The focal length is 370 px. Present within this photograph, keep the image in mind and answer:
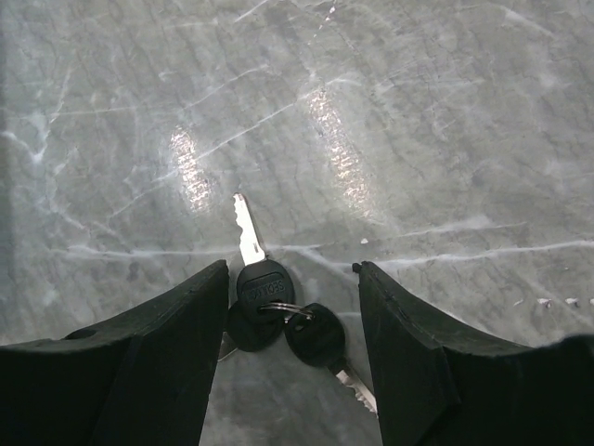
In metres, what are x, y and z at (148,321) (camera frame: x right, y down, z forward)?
(-0.035, 0.023, 0.083)

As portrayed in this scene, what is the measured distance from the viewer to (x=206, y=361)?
116 mm

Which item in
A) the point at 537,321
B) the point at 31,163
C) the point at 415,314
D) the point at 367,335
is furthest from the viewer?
the point at 31,163

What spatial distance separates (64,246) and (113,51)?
0.09 metres

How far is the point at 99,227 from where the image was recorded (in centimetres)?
16.2

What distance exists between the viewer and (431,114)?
0.502 ft

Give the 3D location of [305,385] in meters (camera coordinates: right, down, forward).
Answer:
(0.001, 0.069, 0.152)

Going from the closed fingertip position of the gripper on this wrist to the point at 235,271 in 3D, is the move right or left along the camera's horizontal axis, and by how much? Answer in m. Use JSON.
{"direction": "left", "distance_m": 0.024}

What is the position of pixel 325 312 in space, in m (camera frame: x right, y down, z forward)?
(0.009, 0.037, 0.147)

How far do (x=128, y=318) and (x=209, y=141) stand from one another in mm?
94

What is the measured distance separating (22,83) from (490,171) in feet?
0.70

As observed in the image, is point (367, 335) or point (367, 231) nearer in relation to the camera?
point (367, 335)

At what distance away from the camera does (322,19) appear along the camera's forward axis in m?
0.16

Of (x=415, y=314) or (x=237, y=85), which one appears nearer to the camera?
(x=415, y=314)

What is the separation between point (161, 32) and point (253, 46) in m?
0.04

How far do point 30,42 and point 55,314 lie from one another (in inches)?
4.99

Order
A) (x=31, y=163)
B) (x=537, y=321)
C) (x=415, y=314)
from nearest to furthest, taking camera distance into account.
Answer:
(x=415, y=314)
(x=537, y=321)
(x=31, y=163)

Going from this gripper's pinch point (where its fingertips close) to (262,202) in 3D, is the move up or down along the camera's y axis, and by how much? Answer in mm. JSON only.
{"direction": "up", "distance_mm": 27}

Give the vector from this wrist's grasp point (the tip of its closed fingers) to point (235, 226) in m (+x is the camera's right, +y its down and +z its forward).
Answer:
(-0.024, -0.016, 0.008)

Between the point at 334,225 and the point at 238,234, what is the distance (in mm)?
41

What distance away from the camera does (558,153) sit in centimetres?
14.8

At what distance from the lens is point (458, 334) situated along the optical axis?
0.242 feet

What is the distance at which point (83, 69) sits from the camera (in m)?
0.17

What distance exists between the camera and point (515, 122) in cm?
15.0

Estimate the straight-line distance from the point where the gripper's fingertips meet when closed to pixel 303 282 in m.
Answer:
0.01

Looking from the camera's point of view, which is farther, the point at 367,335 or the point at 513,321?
the point at 513,321

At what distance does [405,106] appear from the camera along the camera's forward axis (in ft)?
0.51
